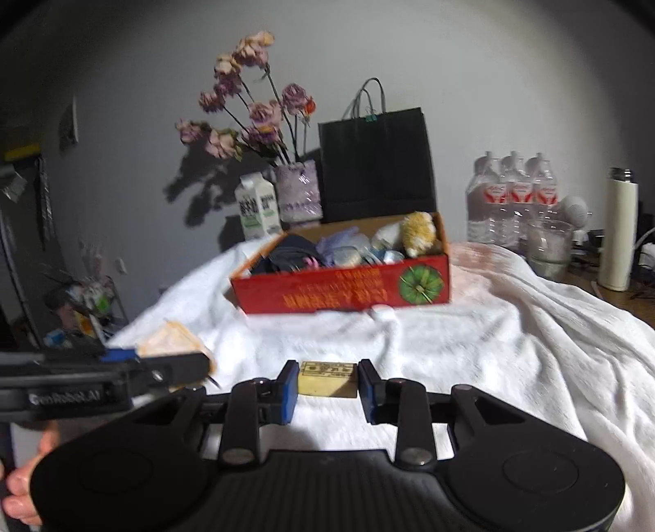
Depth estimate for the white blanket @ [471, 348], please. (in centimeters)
Depth: 29.2 cm.
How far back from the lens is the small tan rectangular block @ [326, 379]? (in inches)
5.0 in.
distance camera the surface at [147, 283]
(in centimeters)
Approximately 138.0 cm.
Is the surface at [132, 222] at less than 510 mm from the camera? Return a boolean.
false
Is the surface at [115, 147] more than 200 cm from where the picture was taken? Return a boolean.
false
